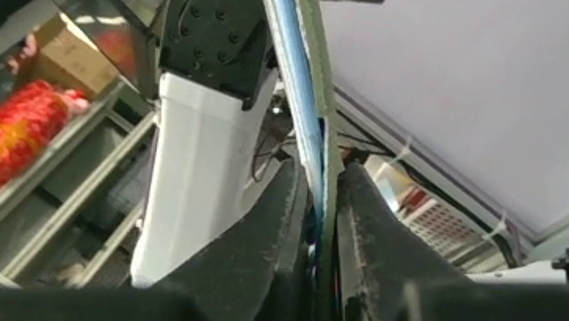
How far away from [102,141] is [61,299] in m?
4.500

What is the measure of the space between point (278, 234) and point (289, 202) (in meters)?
0.015

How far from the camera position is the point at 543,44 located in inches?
25.48

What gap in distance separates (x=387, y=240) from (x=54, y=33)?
442.1 cm

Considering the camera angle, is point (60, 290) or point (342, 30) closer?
point (60, 290)

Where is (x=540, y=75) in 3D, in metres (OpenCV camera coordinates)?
(0.261, -0.086, 0.672)

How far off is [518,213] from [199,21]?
58.4cm

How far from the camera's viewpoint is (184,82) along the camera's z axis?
0.363 metres

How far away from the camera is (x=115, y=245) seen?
394.0cm

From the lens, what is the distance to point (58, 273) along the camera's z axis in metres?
3.889

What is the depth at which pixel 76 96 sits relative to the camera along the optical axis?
4.161 m

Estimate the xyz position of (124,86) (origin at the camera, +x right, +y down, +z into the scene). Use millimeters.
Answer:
(-1027, -485, 4446)

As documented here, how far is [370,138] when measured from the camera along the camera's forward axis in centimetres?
78.8

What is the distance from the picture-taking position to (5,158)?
3683 mm

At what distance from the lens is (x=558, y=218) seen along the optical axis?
0.786m

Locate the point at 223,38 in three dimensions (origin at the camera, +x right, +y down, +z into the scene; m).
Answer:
(-0.030, -0.062, 0.338)

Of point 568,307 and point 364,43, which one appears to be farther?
point 364,43

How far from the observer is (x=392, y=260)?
9.0 centimetres

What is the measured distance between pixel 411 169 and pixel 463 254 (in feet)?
0.650

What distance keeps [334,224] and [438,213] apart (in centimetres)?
81.2
